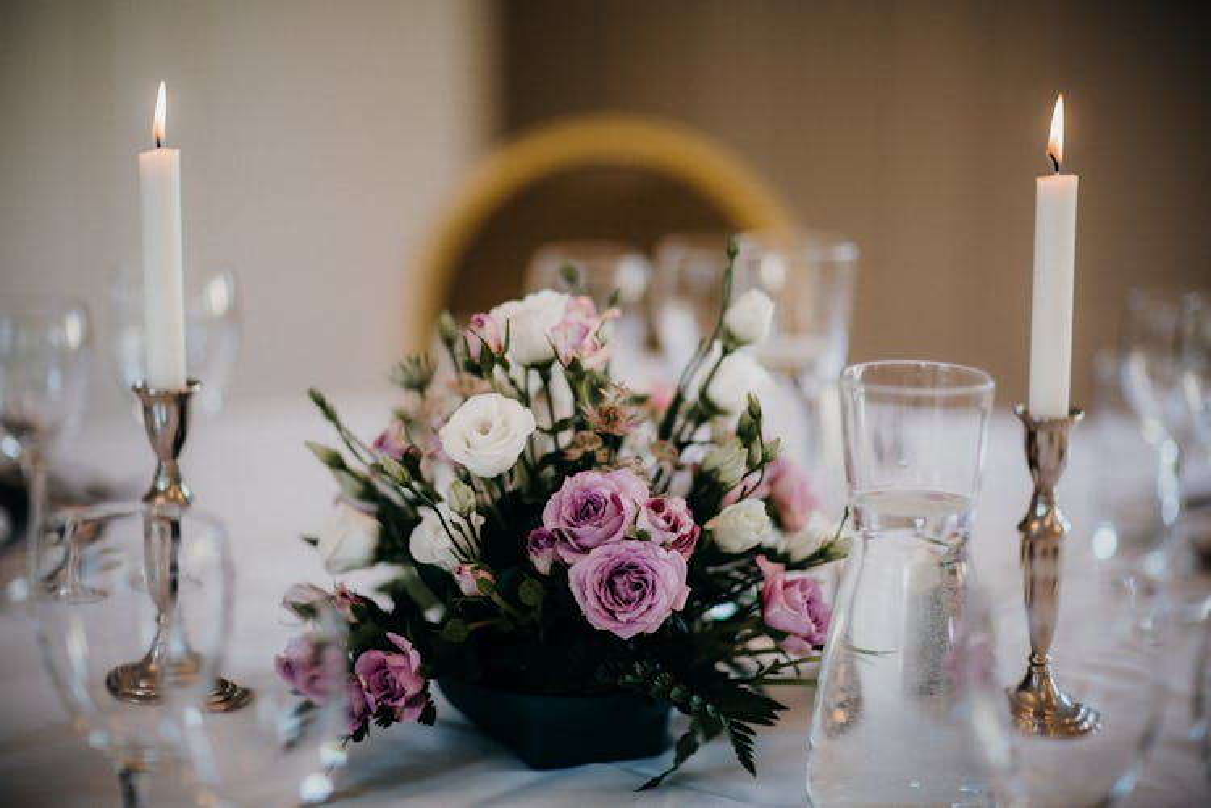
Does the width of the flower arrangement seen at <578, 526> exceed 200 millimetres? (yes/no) yes
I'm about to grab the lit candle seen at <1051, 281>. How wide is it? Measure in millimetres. 22 millimetres, roughly.
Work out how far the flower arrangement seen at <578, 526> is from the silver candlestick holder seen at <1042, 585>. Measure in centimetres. Roughly 29 centimetres.
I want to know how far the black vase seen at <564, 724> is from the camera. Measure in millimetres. Close to 1265 millimetres.
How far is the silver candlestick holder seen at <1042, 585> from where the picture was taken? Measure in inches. That's 49 inches.
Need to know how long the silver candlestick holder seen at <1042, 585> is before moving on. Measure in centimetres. It measures roughly 19 centimetres.
